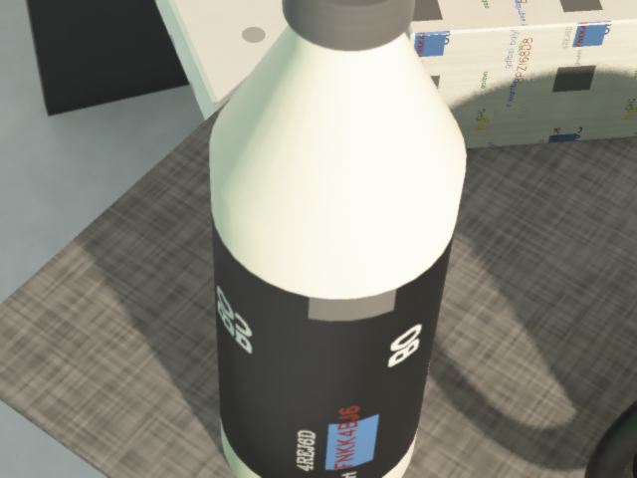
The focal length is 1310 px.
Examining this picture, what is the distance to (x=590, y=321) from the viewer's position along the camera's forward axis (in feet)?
1.559

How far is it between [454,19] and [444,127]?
0.167 meters

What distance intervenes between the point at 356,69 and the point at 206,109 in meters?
0.272

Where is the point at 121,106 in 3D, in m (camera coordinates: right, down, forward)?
(-0.206, -0.139, 1.374)

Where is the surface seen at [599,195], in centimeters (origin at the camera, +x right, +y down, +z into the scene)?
(11.0, -1.7, 51.3)

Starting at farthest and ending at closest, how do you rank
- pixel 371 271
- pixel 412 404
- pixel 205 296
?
pixel 205 296 → pixel 412 404 → pixel 371 271

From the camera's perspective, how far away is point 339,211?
1.016ft

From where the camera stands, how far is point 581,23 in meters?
0.480

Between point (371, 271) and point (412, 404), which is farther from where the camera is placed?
point (412, 404)

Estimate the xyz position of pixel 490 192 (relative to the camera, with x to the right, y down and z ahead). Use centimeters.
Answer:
(6.7, -1.8, 51.2)

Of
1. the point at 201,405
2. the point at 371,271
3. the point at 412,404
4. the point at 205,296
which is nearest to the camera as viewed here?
the point at 371,271

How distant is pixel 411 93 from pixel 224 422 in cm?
15.4

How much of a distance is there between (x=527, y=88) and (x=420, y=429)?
0.143 m

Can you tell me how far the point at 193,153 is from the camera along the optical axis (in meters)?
0.519

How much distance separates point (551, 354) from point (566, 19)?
0.123 meters

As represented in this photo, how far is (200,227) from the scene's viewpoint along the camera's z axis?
49.6cm

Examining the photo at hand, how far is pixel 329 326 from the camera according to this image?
0.338 meters

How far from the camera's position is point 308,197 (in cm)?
30.9

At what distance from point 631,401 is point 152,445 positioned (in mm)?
165

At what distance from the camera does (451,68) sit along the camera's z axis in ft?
1.602

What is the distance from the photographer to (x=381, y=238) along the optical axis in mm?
314
